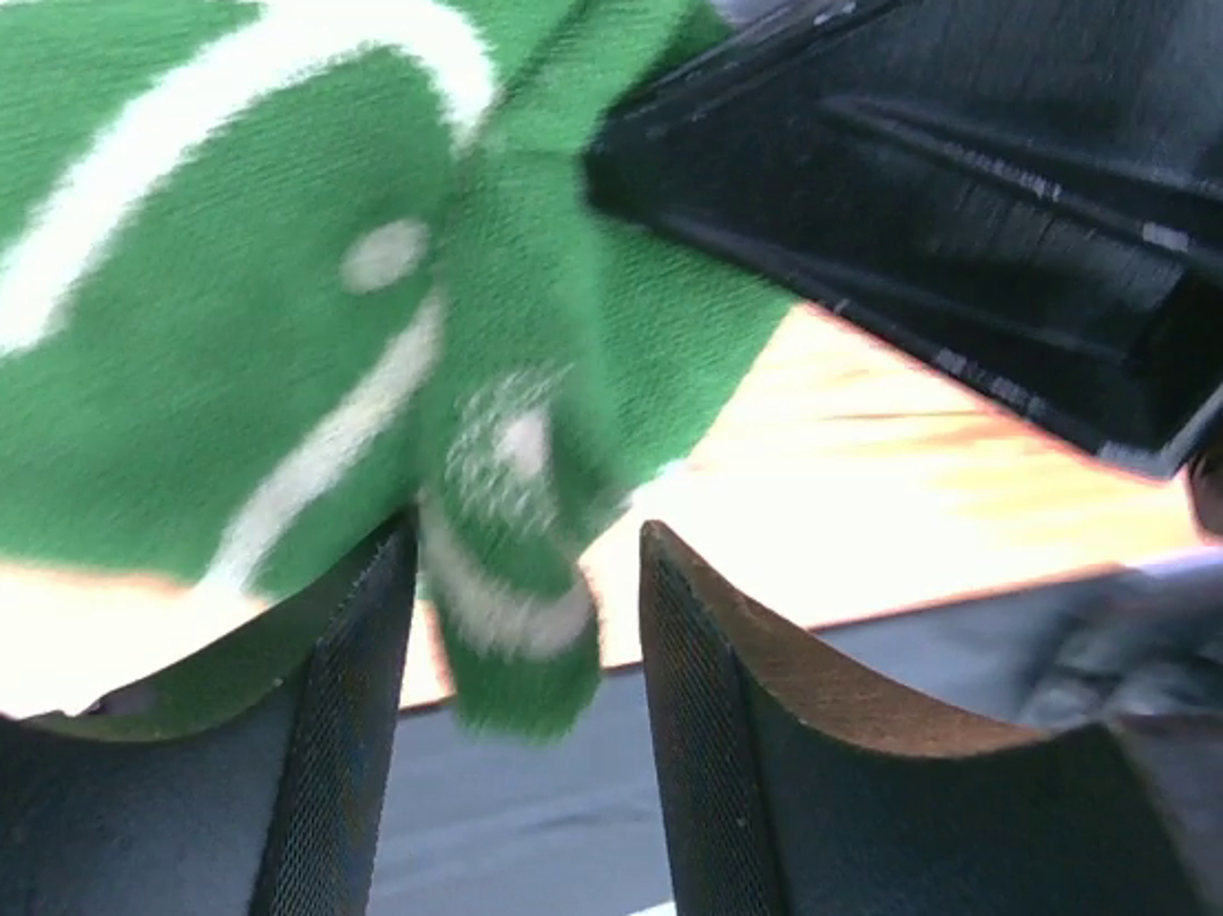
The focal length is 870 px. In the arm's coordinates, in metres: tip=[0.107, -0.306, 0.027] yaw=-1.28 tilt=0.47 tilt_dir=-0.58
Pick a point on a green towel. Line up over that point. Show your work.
Green towel: pixel (140, 288)
Spot straight below the gripper: (523, 547)
Offset right in the picture ≈ -0.051 m
Offset up in the picture ≈ 0.051 m
Picture right, in the arm's axes = (cos(yaw), sin(yaw)) = (cos(-1.28), sin(-1.28)) = (0.287, -0.958)
Picture up, in the arm's axes = (-sin(yaw), cos(yaw)) = (0.958, 0.287)
Move = offset right × picture right + offset up × picture up = -0.051 × (0.287, -0.958) + 0.051 × (0.958, 0.287) = (0.034, 0.063) m
New position = tip + move = (0.107, -0.306) + (0.034, 0.063) = (0.141, -0.243) m
Distance to move = √(0.034² + 0.063²) = 0.072 m
Lined up before the move (within 0.02 m)? 0.072 ≥ 0.02, so no
